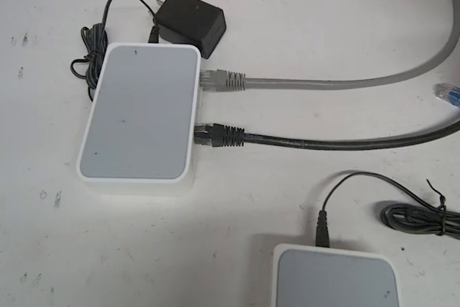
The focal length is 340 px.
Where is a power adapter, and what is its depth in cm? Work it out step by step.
Pixel: (189, 22)
Edges: (159, 8), (220, 37)
Apparent size = sqrt((220 - 159)**2 + (37 - 8)**2) = 68 px
Actual size ~ 5.4 cm
Depth = focal length * actual size / apparent size = 340 * 5.4 / 68 = 27.0 cm
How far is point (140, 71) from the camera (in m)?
0.235
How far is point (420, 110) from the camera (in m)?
0.272
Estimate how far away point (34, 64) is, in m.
0.274
